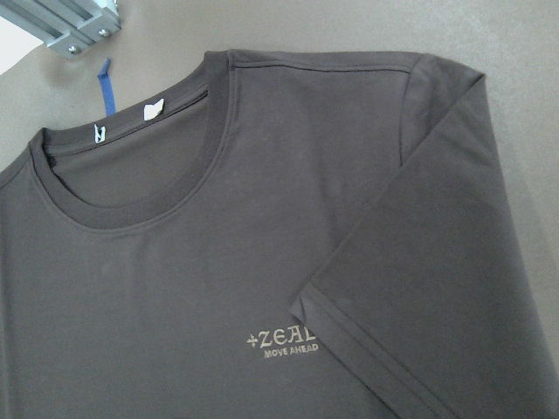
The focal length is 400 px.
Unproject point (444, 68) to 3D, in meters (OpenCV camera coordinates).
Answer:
(0.098, -0.084, 0.243)

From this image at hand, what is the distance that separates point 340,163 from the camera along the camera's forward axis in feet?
0.844

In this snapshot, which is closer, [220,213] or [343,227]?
[343,227]

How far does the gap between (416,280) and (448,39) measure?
0.486 feet

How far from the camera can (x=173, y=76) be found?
1.046 feet

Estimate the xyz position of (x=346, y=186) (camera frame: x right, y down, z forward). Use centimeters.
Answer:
(4.1, -1.4, 25.4)

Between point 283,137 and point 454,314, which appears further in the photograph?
point 283,137

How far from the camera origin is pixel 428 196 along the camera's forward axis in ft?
0.759

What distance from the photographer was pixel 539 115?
0.224m

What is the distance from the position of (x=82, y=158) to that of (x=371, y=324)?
0.266 meters

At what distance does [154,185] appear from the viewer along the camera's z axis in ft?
1.014

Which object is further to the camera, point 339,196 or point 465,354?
point 339,196

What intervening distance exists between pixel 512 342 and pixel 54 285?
32.7 cm

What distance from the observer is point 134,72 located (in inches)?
13.13

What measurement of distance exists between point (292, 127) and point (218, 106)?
0.196ft

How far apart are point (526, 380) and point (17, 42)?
48.5 centimetres

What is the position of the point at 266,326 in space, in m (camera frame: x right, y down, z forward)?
(-0.009, 0.076, 0.259)

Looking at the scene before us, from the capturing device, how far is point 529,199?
0.719 ft

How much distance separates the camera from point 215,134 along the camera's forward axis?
11.58 inches

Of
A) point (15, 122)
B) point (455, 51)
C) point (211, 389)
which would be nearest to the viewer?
point (455, 51)

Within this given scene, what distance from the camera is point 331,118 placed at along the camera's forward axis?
0.868 feet

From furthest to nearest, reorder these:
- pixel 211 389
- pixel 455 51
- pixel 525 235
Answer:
pixel 211 389, pixel 455 51, pixel 525 235

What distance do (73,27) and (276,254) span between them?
0.811 ft
